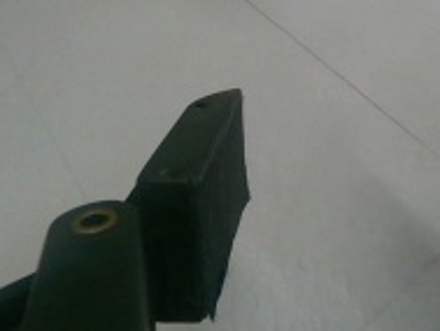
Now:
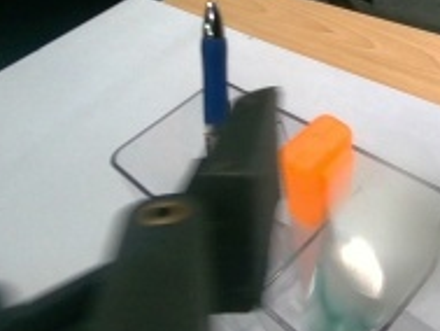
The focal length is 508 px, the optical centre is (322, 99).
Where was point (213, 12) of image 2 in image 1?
out of view
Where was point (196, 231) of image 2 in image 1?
on the gripper
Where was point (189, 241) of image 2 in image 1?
on the gripper
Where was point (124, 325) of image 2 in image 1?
on the gripper
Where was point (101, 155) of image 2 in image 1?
out of view
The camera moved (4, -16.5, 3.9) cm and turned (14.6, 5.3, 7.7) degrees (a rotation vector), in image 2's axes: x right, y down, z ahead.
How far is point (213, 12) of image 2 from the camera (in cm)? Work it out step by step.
Same point in image 1: out of view, so can't triangulate
Estimated depth ~ 21.6 cm
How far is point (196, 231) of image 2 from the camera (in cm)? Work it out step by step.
Same point in image 1: it moves with the camera, so can't triangulate
Estimated depth ~ 6.8 cm
